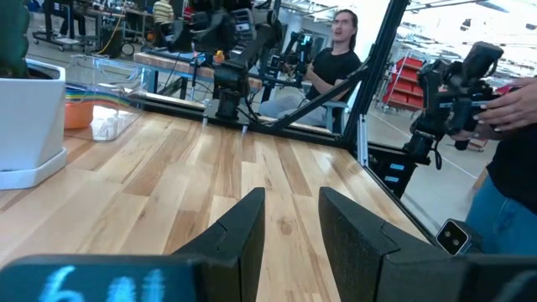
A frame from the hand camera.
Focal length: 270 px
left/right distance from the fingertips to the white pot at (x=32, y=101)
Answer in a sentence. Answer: The lateral offset of the white pot from the gripper fingertips is 28.4 cm to the left.
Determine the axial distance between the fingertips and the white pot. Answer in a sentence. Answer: Counting only the direction the gripper points, the white pot is ahead of the jaw tips by 21.2 cm.
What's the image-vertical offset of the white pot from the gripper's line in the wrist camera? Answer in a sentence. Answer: To line the gripper up with the white pot in its own frame, it must move 0.6 cm up.
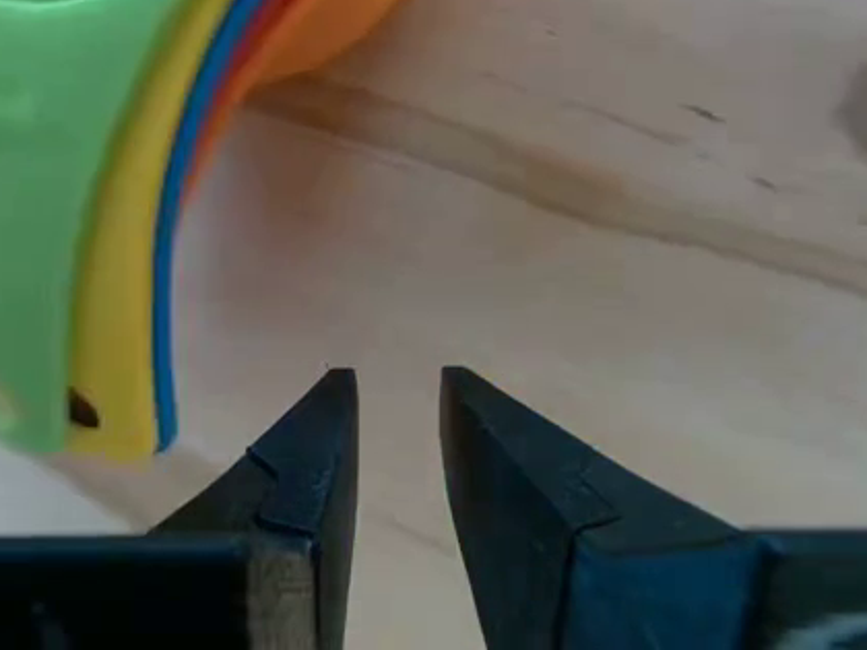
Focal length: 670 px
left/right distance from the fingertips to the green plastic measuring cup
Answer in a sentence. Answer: The lateral offset of the green plastic measuring cup from the gripper fingertips is 4.8 cm to the left.
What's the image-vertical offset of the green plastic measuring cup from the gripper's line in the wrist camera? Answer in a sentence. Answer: To line the gripper up with the green plastic measuring cup in its own frame, it must move 5.9 cm up.
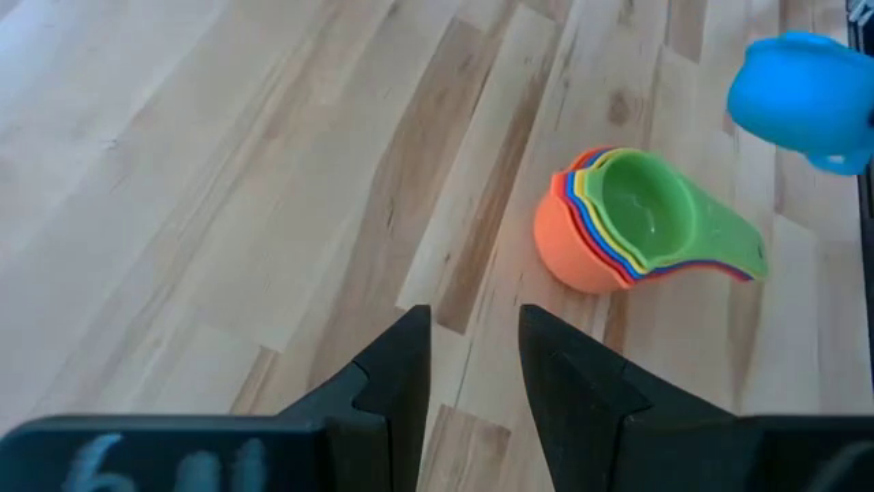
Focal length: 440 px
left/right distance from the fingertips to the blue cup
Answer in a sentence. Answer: The lateral offset of the blue cup from the gripper fingertips is 13.0 cm to the right.
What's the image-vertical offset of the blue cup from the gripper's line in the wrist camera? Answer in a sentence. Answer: To line the gripper up with the blue cup in its own frame, it must move 5.6 cm up.
